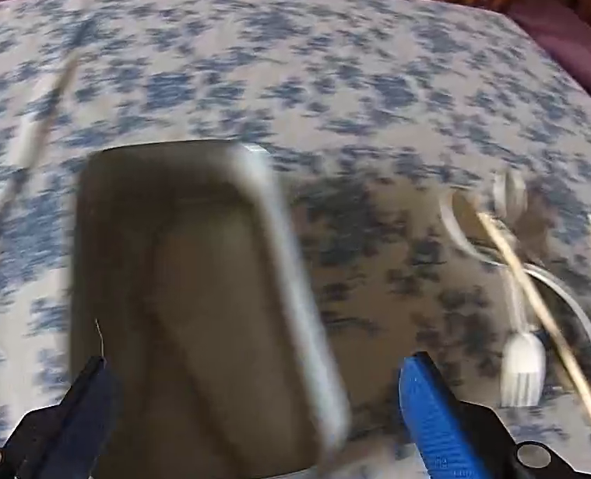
Depth reading at pixel (353,89)? Give it in inches. Tell me briefly. -> The distance between the lens and pixel (353,89) is 18.6 inches.
Which has the larger depth value, pixel (150,40) or pixel (101,93)? Tell me briefly. -> Between pixel (150,40) and pixel (101,93), the greater distance from the camera belongs to pixel (150,40).
Estimate how far from the lens pixel (445,91) is. Give it in inches. Tell me briefly. -> From the viewpoint of this photo, pixel (445,91) is 19.9 inches away.
camera to pixel (418,13) distance pls
Give it in inches. Tell me briefly. -> The camera sees pixel (418,13) at a depth of 25.7 inches.
Give the depth of pixel (493,96) relative to the camera. Give it in inches. Tell me briefly. -> Along the camera's viewing axis, pixel (493,96) is 20.6 inches out.
Estimate the camera's range to pixel (346,114). Give it in inches. Tell me briefly. -> In camera coordinates, pixel (346,114) has a depth of 17.3 inches.
Tell me the distance between pixel (150,40) and pixel (445,91). Give it in inches. Tell me briefly. -> Straight-line distance, pixel (150,40) to pixel (445,91): 13.2 inches.
